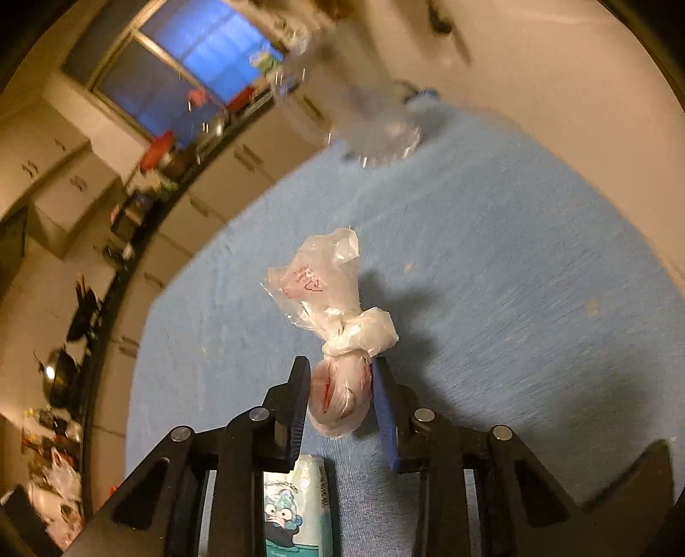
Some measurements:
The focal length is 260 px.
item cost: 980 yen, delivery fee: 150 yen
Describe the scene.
A gripper with two dark fingers is positioned around a small knotted plastic bag on a blue-covered table. A packet with a cartoon character lies nearby, and a clear pitcher stands further back. Behind the table are a counter with cookware, pale cabinets and a window.

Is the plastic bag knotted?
Yes, the plastic bag is tied in a knot.

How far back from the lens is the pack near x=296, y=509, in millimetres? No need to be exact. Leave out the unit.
110

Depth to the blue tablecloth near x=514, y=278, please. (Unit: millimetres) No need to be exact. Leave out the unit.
126

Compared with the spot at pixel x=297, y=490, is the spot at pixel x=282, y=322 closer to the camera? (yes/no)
No.

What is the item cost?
980 yen

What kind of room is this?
A kitchen

